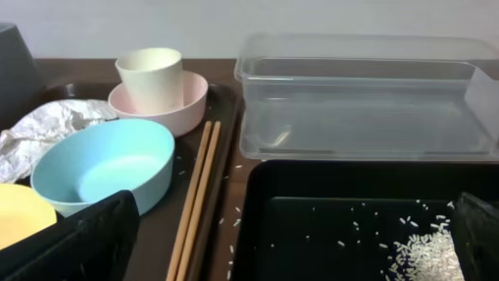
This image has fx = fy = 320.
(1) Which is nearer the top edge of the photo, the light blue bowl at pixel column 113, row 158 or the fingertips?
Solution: The light blue bowl at pixel column 113, row 158 is closer to the top edge than the fingertips.
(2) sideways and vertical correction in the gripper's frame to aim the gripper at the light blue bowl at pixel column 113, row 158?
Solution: It's 19.4 centimetres to the left and 12.6 centimetres down.
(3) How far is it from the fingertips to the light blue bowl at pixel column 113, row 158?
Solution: It's 31.5 centimetres.
